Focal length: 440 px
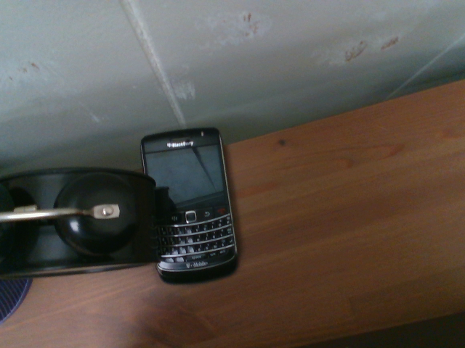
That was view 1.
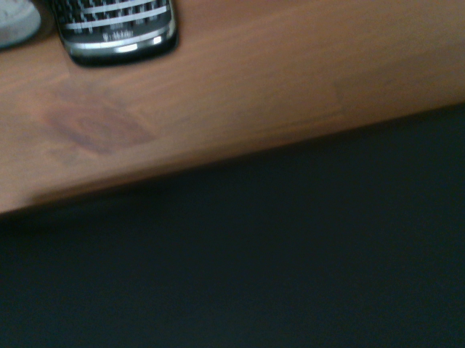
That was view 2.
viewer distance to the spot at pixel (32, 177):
10.0 inches
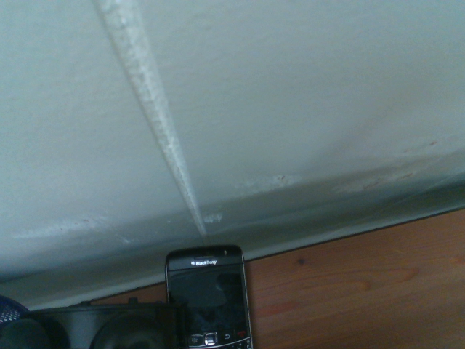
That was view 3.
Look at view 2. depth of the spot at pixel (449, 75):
9.7 inches
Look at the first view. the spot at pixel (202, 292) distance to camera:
12.2 inches
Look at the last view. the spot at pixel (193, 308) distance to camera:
11.6 inches
